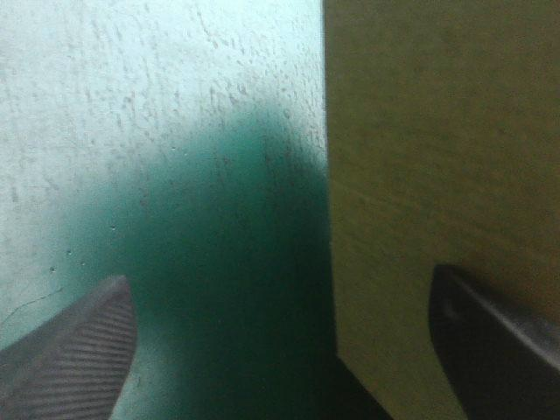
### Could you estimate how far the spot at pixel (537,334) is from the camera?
Approximately 8.1 cm.

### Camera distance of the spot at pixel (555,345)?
Approximately 7.7 cm.

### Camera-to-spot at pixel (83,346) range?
Approximately 9.2 cm.

